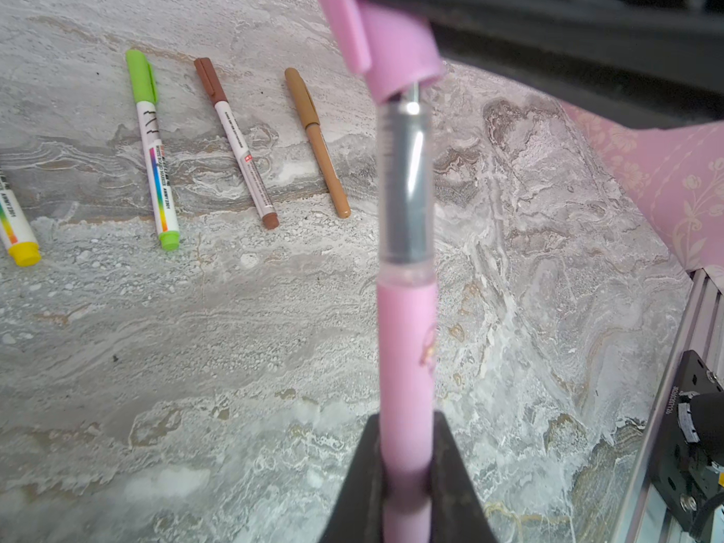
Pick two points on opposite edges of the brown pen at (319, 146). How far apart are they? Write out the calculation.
True size: about 13.9 cm
Opposite edges: (290, 67), (345, 218)
Apparent size = sqrt((345 - 290)^2 + (218 - 67)^2) = 161 px
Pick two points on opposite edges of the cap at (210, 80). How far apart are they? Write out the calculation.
True size: about 3.8 cm
Opposite edges: (200, 57), (219, 101)
Apparent size = sqrt((219 - 200)^2 + (101 - 57)^2) = 48 px
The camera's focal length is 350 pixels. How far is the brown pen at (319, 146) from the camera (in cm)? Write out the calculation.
Depth = focal length * true size / apparent size = 350 * 13.9 / 161 = 30.2 cm
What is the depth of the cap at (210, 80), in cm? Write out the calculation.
Depth = focal length * true size / apparent size = 350 * 3.8 / 48 = 27.7 cm
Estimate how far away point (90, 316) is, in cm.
18.0
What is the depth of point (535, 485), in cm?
26.2
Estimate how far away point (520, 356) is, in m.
0.311
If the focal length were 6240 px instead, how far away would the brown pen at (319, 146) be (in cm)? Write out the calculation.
Depth = focal length * true size / apparent size = 6240 * 13.9 / 161 = 538.7 cm
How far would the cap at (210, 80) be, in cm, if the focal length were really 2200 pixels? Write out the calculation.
Depth = focal length * true size / apparent size = 2200 * 3.8 / 48 = 174.2 cm
